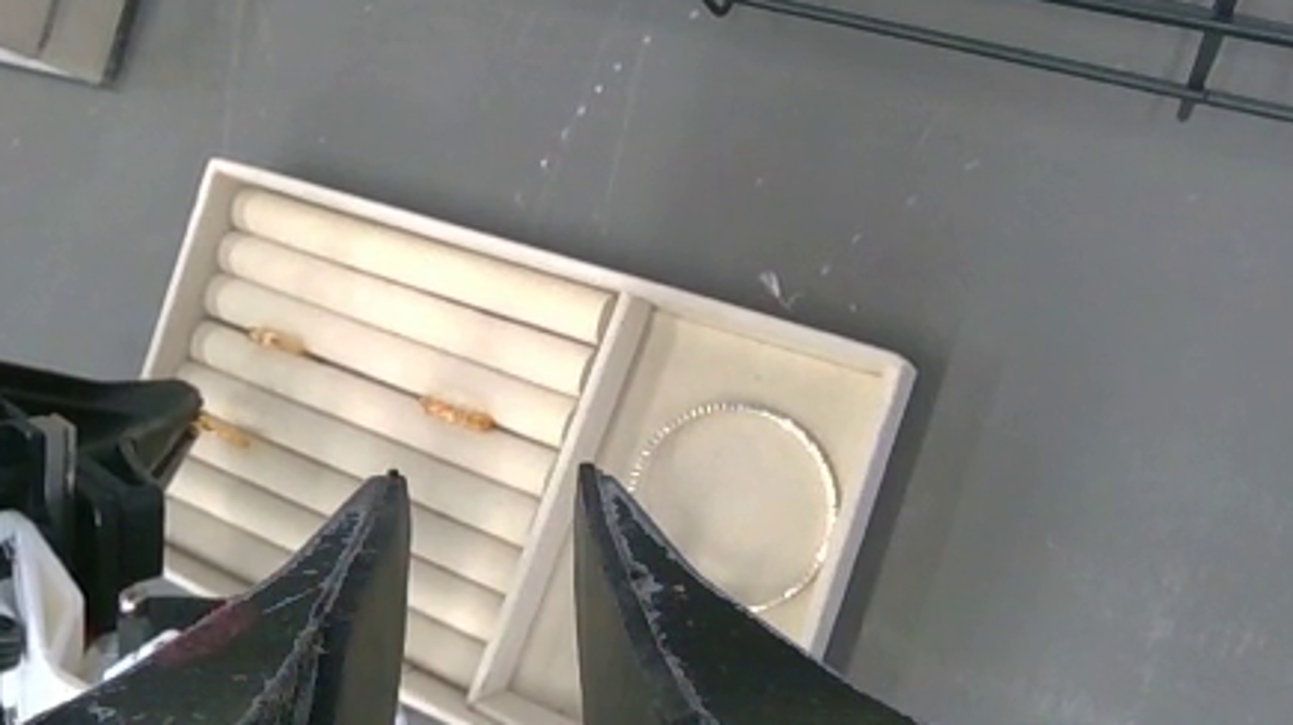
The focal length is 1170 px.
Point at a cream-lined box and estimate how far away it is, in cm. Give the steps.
Position in the image: (358, 340)
Edges: (431, 712), (562, 258)
Size in pixels = sqrt((562 - 431)^2 + (712 - 258)^2) = 473 px
Physical size: about 13.4 cm
Distance from the camera = focal length * physical size / size in pixels = 1170 * 13.4 / 473 = 33.1 cm
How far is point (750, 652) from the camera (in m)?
0.090
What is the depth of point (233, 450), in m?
0.380
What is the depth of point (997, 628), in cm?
29.7
